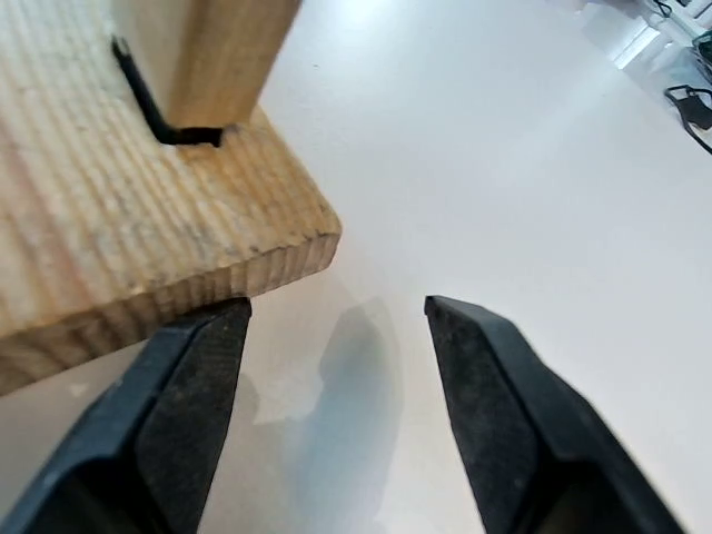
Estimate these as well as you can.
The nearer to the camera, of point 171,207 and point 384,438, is point 171,207.
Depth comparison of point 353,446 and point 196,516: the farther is point 353,446.
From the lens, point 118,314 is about 73 mm away.
